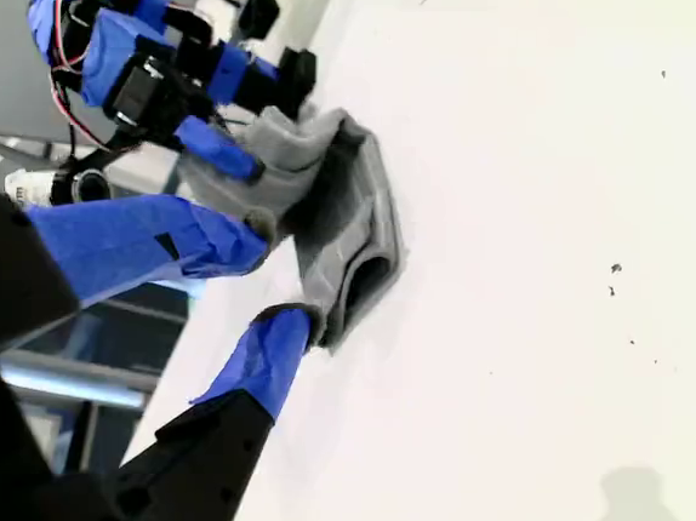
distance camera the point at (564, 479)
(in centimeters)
around 18.7 cm
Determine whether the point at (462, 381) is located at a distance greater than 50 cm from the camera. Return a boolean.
false
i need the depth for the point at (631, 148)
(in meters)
around 0.203 m
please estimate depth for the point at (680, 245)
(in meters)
around 0.176 m
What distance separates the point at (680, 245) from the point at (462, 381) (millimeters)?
around 104 mm
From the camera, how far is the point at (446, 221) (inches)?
around 11.3 in
